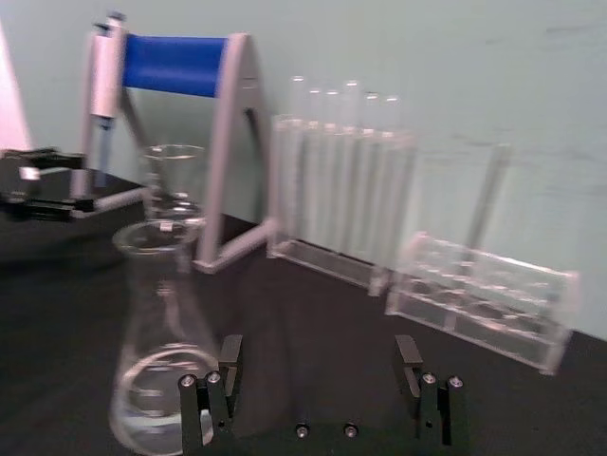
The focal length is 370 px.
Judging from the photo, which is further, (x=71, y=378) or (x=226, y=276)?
(x=226, y=276)

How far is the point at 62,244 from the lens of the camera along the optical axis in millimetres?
503

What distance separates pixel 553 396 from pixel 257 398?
0.252 metres

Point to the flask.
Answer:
[166,343]

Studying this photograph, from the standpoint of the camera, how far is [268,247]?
52.9 cm

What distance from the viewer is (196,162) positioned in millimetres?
537

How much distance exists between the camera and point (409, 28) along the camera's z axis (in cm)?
39.2

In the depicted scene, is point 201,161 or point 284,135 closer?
point 284,135

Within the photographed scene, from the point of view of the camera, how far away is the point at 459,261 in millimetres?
434

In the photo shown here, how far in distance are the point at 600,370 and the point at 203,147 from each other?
0.586 metres

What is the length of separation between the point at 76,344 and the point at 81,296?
0.079m

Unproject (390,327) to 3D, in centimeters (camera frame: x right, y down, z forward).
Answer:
(9.2, 10.2, 38.6)

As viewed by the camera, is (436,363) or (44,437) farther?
(436,363)

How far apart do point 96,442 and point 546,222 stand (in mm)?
440

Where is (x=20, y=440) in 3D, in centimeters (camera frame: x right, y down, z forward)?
(-19.2, 14.5, 25.4)

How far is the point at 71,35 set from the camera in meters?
0.727

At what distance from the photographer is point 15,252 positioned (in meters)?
0.478

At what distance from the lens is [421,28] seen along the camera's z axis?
38.6 centimetres
